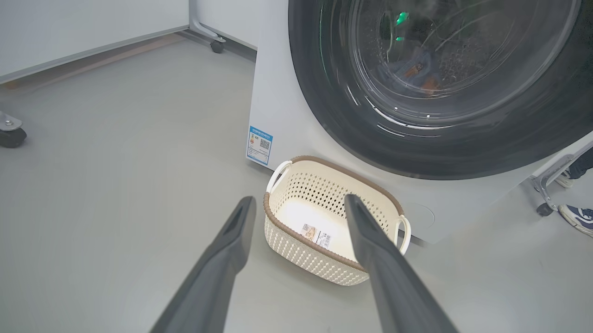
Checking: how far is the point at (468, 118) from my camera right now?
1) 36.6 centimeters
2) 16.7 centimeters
1
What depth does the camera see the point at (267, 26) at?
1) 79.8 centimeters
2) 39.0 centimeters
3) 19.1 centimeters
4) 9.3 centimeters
2
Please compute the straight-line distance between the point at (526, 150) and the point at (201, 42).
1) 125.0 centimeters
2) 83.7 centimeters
1
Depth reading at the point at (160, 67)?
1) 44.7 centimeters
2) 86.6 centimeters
2
